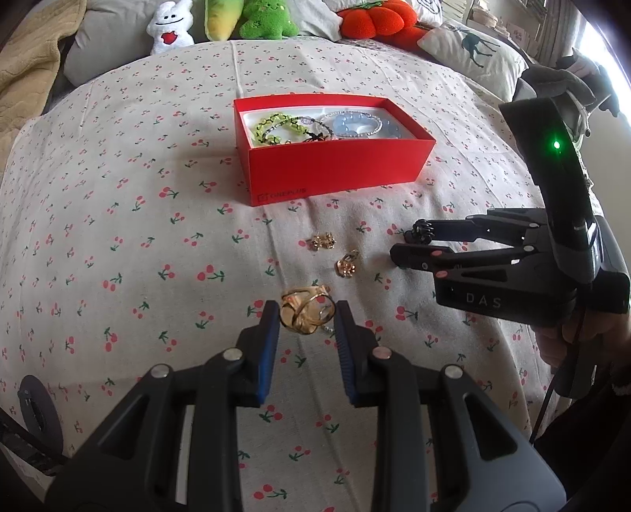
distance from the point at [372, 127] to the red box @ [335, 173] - 74mm
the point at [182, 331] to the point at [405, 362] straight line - 129mm
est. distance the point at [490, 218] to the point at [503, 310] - 100mm
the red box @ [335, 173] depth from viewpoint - 193mm
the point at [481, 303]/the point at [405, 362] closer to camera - the point at [405, 362]
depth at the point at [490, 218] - 150mm
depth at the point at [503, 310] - 84mm
